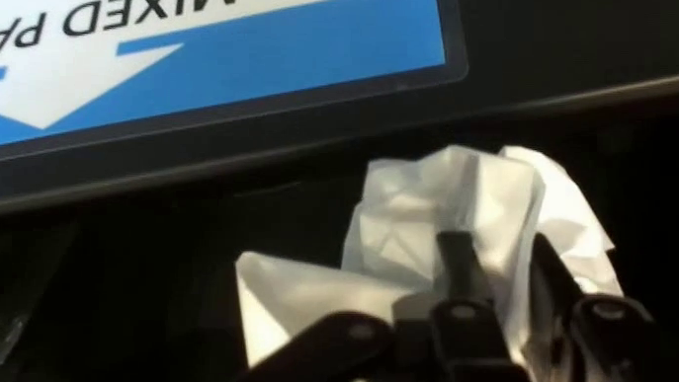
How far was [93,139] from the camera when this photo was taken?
0.247m

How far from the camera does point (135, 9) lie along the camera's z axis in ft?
0.905

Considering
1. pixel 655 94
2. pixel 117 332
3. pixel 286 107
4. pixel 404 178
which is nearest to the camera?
pixel 404 178

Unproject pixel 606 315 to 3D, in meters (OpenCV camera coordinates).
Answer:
(0.046, 0.022, 0.125)

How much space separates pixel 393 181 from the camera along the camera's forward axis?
18.5 cm

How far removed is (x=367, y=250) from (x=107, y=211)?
0.110 m

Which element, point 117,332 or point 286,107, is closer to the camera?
point 286,107

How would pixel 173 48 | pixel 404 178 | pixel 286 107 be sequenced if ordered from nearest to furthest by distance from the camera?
pixel 404 178
pixel 286 107
pixel 173 48

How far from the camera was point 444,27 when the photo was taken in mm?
235

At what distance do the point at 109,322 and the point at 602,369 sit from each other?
45.8 centimetres

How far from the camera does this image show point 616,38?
0.217 metres

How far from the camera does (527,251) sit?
15.7 centimetres

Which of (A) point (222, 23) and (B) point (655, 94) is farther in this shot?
(A) point (222, 23)

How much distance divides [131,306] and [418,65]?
0.380 metres

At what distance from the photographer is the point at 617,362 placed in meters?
0.108

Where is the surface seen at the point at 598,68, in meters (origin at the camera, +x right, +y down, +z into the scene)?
(0.077, -0.037, 0.214)

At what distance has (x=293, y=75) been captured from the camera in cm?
24.0

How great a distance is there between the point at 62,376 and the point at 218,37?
0.317 metres

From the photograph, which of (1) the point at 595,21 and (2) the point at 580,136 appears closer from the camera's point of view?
(1) the point at 595,21

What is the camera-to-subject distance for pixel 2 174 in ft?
0.819

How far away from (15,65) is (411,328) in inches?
8.29

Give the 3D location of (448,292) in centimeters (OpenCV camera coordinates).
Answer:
(2.2, 2.0, 14.3)

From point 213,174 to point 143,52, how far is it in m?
0.061
